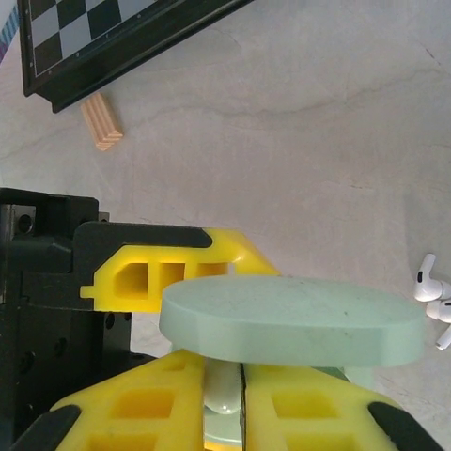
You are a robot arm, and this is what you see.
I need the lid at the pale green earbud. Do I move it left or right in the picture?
left
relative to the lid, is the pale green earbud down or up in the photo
down
